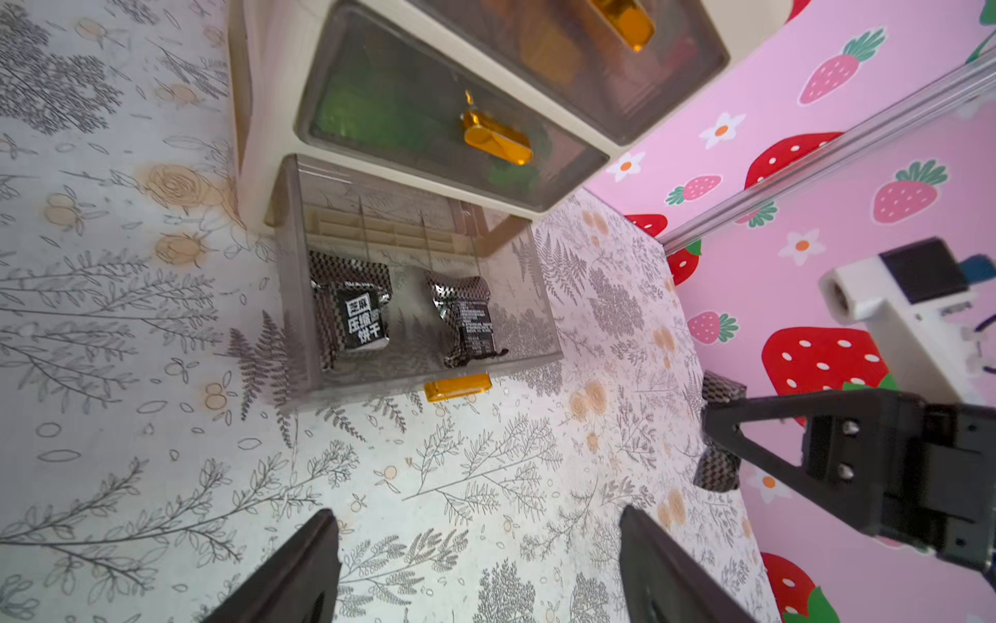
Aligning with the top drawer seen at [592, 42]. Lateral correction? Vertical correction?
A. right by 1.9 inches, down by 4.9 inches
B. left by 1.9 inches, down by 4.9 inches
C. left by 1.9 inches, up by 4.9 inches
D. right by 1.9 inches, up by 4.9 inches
D
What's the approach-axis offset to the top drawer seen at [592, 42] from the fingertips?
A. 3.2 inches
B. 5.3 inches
B
